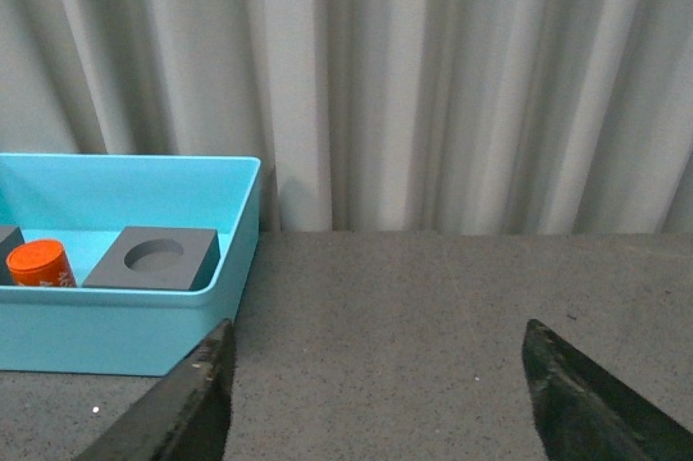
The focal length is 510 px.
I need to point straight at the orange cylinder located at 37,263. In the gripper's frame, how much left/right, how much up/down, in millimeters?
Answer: left by 258, down by 182
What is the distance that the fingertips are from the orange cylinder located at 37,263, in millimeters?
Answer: 422
